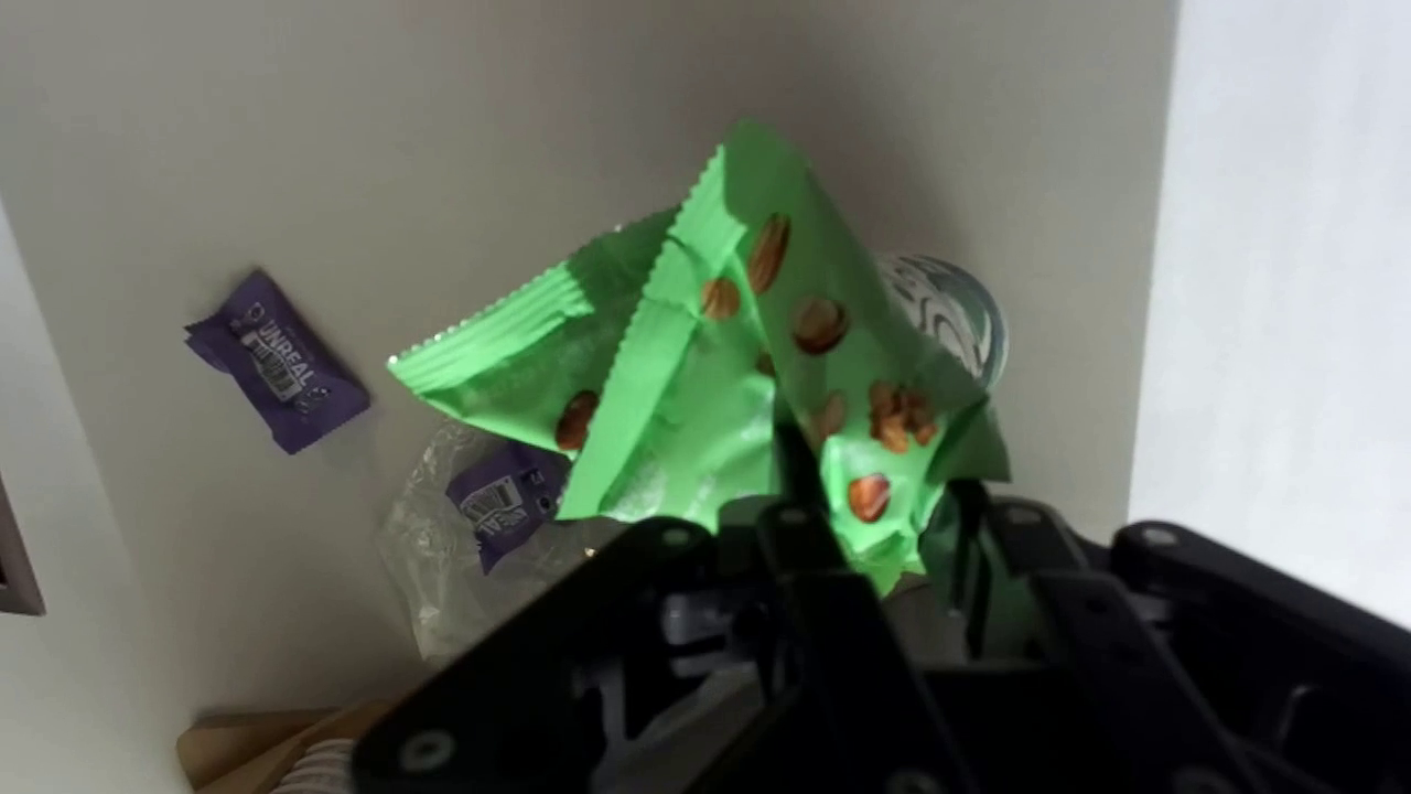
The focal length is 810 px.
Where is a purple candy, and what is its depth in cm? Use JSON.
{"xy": [251, 340], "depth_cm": 34.9}
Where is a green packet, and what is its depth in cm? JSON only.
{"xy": [766, 288], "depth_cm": 16.0}
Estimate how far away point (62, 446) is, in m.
0.41
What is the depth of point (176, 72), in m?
0.33
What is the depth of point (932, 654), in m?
0.31
